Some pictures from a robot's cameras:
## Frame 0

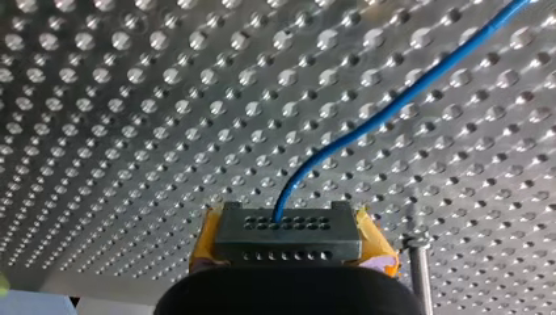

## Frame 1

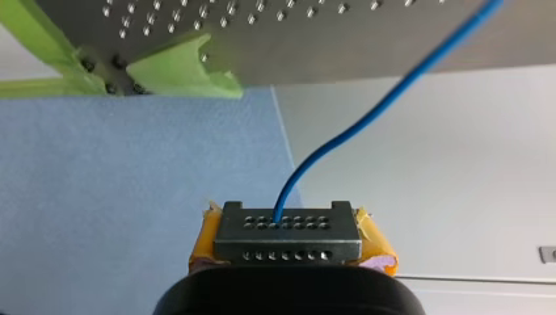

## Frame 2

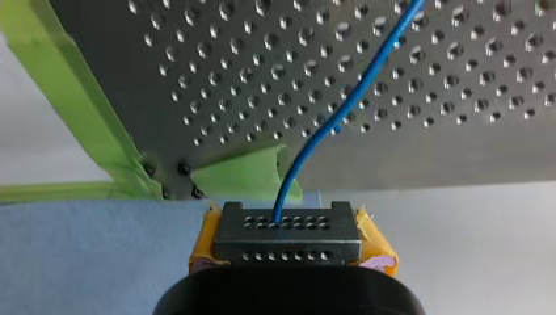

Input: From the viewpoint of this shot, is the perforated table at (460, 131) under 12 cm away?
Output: No
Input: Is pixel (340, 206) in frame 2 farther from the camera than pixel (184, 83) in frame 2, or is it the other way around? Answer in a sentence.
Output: Pixel (184, 83) in frame 2 is further.
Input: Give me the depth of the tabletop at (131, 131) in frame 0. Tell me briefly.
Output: Somewhere near 24.3 cm.
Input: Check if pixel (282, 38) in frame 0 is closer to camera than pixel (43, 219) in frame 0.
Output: Yes
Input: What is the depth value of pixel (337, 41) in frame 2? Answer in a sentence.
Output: That's 22.4 cm.
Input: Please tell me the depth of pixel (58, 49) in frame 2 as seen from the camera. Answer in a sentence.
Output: The camera is 24.4 cm from pixel (58, 49) in frame 2.
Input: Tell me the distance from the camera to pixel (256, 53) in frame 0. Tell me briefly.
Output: Roughly 18.7 cm.
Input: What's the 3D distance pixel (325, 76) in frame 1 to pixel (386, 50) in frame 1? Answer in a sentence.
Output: I'd say 5.0 cm.
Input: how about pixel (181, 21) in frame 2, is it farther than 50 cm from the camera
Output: No
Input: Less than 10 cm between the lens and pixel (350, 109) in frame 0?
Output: No
